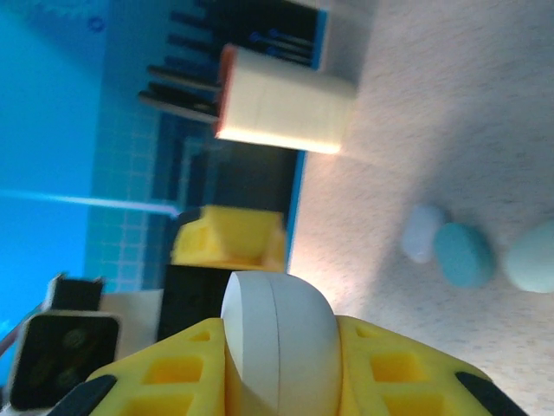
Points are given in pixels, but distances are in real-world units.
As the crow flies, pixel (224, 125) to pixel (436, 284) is 34.8 centimeters.
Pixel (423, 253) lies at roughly 33.9 centimeters from the camera.
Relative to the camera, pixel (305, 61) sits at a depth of 75.0 centimeters.
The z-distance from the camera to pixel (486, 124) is 30.7 centimeters.
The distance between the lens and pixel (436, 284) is 34.1 centimeters.
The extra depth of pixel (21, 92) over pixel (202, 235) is 44.9 centimeters.
